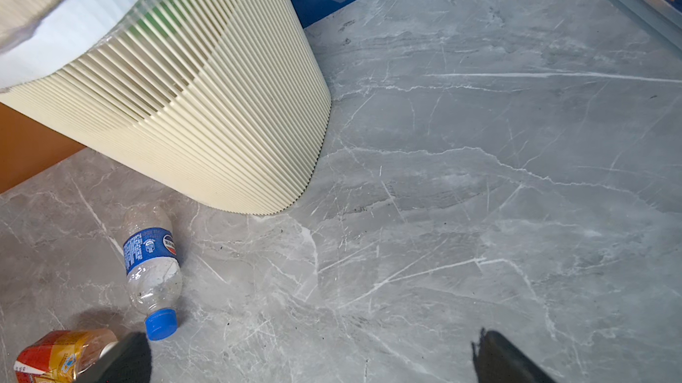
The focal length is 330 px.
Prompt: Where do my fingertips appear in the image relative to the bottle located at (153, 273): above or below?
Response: The fingertips appear below the bottle located at (153, 273) in the image.

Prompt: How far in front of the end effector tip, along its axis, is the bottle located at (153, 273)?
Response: About 8.6 inches, forward only.

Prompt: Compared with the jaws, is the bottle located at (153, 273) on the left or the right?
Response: It's left for the bottle located at (153, 273).

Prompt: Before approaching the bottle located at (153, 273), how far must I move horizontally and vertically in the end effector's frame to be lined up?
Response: Go 6.9 inches left and 7.4 inches down.

